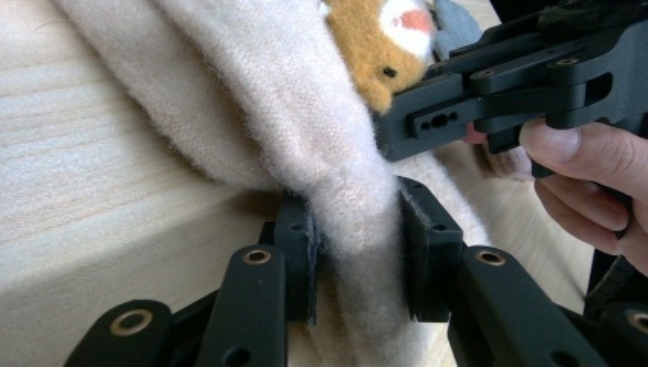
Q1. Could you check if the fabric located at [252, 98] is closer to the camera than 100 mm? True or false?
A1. True.

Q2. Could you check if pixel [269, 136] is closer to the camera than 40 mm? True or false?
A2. False.

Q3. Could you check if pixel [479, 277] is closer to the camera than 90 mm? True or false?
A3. True.

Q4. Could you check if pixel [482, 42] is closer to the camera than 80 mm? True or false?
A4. False.

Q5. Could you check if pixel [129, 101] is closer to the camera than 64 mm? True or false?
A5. False.

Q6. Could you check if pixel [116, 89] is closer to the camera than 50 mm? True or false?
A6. False.

